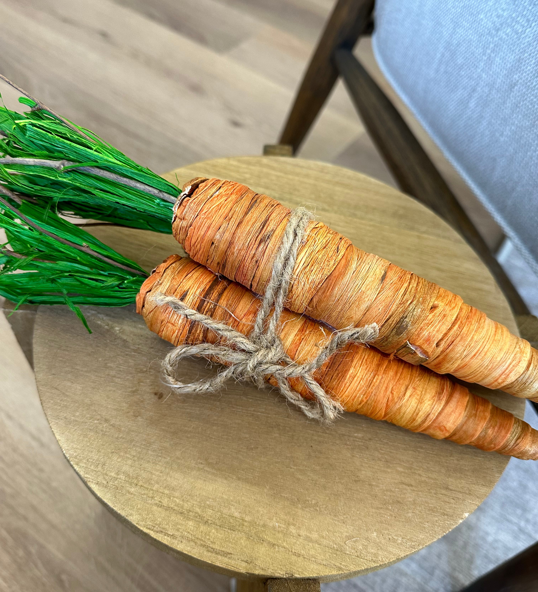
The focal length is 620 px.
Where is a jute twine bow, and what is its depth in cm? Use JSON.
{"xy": [265, 339], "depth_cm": 36.4}
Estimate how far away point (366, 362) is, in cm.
37.9
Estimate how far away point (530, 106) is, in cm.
42.2
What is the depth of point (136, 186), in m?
0.37
